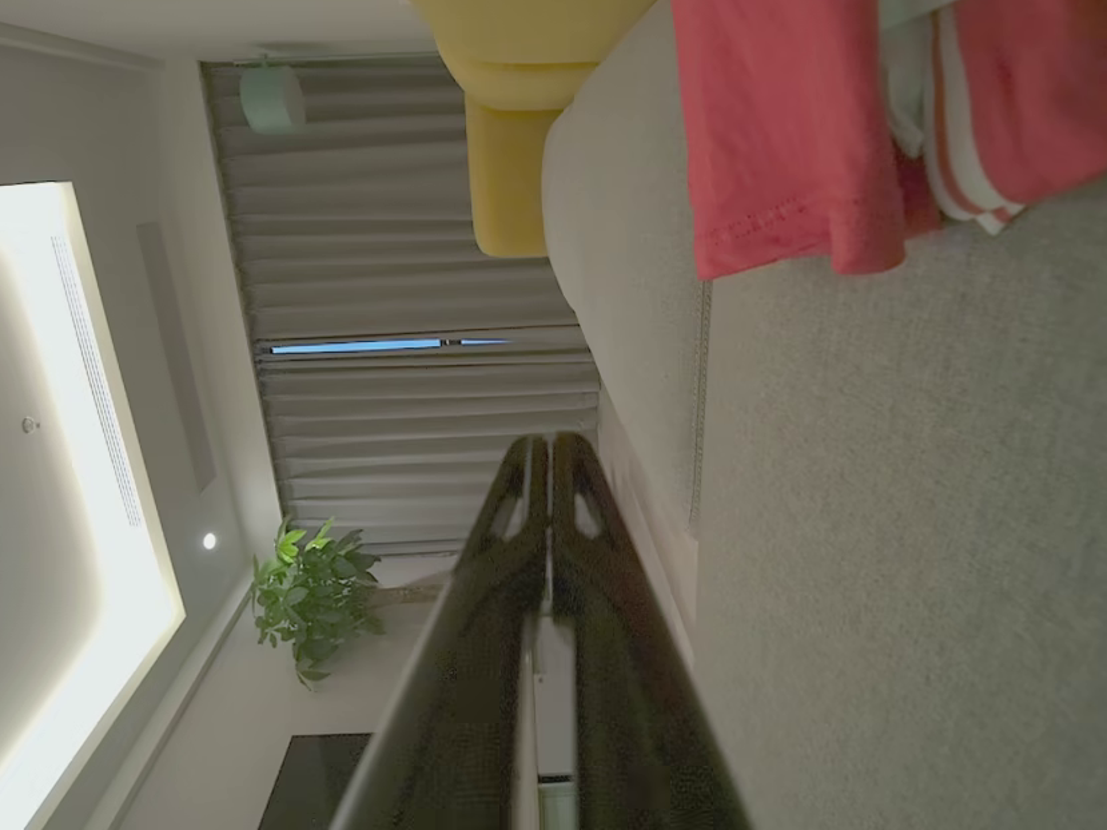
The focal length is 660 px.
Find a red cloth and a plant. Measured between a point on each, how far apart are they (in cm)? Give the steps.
Red cloth: pixel (1043, 110), depth: about 11.5 cm
Plant: pixel (313, 584), depth: about 345.8 cm
Difference in the image plane: about 164.4 cm
Depth difference = 345.8 - 11.5 = 334.3 cm
Straight-line distance = sqrt(difference in the image plane^2 + depth difference^2) = sqrt(164.4^2 + 334.3^2) = 372.5 cm
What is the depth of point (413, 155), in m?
3.527
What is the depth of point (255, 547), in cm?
426.0
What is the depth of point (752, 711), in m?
0.313
